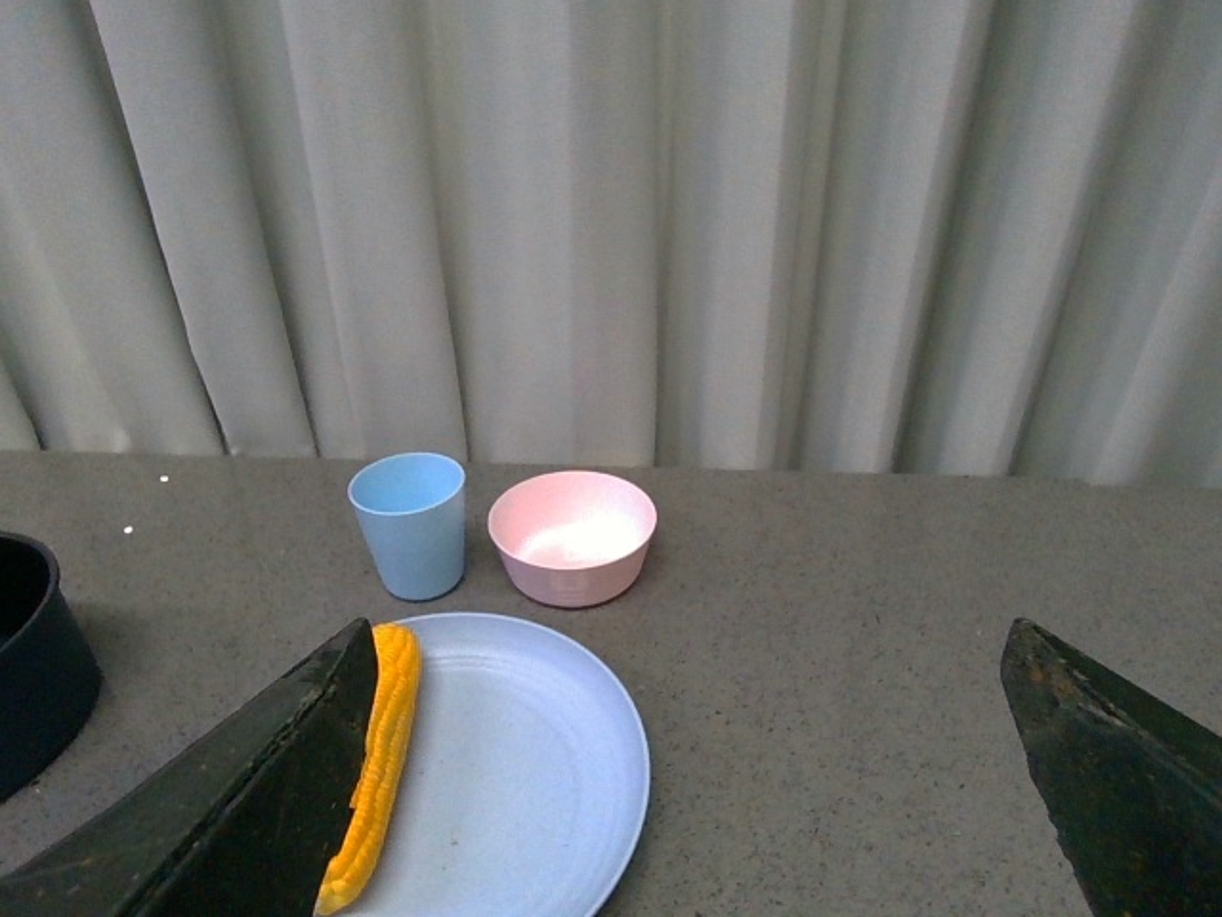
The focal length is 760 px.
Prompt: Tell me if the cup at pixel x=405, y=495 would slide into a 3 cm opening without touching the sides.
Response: No

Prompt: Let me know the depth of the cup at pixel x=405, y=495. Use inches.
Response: 21.5 in

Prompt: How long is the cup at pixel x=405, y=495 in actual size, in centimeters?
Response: 10.2 cm

